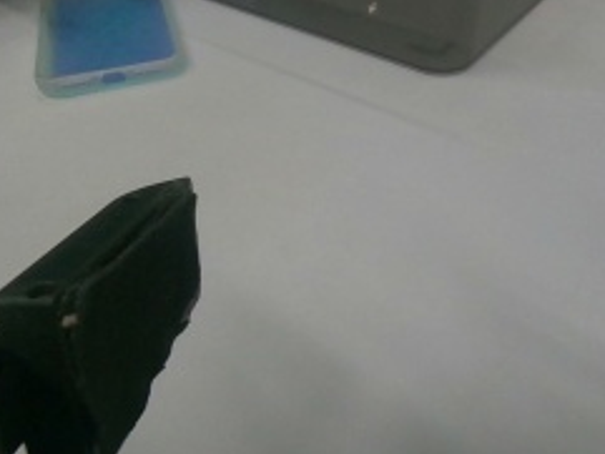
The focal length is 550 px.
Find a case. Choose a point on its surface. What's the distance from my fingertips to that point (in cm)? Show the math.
Where the fingertips would meet: pixel (418, 209), depth ≈ 11.2 cm
Case: pixel (109, 28), depth ≈ 33.1 cm
Forward = object depth − fingertip depth = 33.1 − 11.2 = 21.9 cm
Right of the fingertips ≈ -17.1 cm
Down from the fingertips ≈ -9.7 cm
Total distance = √(forward² + right² + down²) = √(21.9² + (-17.1)² + (-9.7)²) = 29.4 cm
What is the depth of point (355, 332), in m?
0.174
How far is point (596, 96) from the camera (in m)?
0.277
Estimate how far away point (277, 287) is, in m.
0.188
